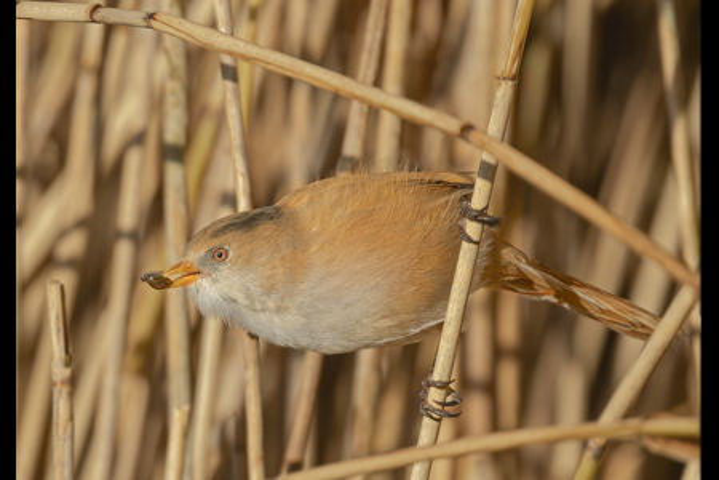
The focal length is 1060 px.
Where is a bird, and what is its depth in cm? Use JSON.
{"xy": [366, 263], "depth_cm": 28.7}
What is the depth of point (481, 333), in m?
0.342
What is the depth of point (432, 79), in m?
0.384
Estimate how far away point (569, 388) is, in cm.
36.9
